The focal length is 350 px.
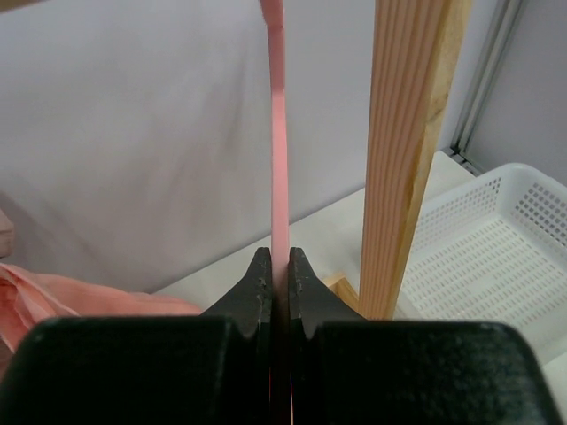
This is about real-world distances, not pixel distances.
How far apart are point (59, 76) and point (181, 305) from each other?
0.309 meters

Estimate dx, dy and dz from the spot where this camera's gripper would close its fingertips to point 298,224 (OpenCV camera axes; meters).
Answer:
(0.025, 0.001, 0.557)

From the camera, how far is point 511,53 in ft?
2.036

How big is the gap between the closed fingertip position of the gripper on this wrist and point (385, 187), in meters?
0.133

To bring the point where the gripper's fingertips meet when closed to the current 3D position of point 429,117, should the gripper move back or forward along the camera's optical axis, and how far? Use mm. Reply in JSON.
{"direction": "forward", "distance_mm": 34}

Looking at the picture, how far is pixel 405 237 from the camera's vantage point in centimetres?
27.1

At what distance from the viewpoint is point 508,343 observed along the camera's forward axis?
0.110ft

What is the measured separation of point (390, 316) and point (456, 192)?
0.305m

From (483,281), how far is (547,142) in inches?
11.55

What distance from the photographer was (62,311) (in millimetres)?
282

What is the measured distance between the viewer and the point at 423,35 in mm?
158

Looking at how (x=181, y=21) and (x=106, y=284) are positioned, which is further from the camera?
(x=106, y=284)

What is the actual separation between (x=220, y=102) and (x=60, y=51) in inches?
7.10

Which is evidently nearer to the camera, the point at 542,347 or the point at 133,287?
the point at 542,347

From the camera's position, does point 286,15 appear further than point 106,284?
No

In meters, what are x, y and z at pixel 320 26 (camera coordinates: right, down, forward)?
(0.044, -0.248, 0.450)

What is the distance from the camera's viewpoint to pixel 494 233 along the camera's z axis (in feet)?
2.081

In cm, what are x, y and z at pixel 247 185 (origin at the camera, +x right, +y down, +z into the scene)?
(-6.6, -5.0, 58.6)

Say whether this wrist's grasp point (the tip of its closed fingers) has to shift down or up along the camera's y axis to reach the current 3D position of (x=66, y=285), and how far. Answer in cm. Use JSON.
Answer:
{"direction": "down", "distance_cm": 5.2}

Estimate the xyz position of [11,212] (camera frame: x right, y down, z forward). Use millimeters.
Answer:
(-338, -4, 420)

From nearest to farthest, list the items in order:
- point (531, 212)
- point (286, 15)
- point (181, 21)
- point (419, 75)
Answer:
point (419, 75)
point (181, 21)
point (286, 15)
point (531, 212)

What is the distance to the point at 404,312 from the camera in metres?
0.517

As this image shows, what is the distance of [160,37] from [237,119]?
0.148m

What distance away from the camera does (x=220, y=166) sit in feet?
1.738

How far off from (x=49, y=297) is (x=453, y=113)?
77.0cm

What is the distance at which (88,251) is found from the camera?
1.704 ft

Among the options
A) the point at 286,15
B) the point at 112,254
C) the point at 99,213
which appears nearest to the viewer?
the point at 286,15
